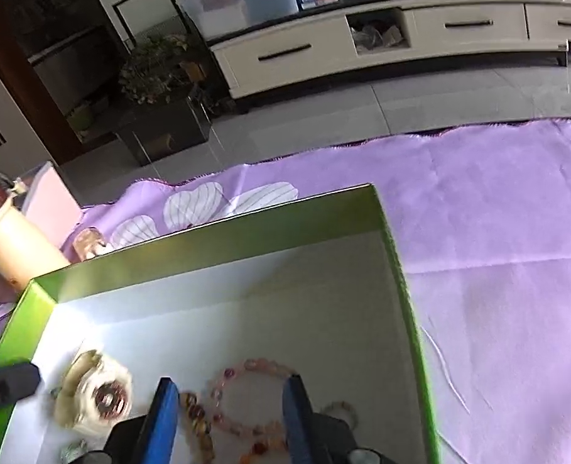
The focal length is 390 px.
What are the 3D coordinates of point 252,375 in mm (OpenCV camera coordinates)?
(-20, 88, 228)

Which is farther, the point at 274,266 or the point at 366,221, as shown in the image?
the point at 274,266

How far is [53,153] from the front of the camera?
91.26 inches

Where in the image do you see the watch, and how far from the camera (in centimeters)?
[98,400], 20.9 centimeters

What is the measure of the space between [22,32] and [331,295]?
403.8 centimetres

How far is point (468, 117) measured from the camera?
125.4cm

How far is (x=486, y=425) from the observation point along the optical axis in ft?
0.537

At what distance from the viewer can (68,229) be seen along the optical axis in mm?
464

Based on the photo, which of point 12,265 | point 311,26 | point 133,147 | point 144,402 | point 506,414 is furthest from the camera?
point 133,147

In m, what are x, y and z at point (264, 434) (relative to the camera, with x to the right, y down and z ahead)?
(-0.009, 0.111, 0.193)

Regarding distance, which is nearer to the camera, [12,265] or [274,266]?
[274,266]

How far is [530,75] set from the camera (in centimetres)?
139.4

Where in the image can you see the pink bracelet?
(258, 393)

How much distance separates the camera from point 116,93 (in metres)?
3.115

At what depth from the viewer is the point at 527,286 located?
0.218m

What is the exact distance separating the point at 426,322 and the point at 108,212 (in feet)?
1.286

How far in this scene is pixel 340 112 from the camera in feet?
4.971

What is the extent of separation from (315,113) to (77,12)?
2.980m

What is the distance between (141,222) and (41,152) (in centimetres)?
247.5
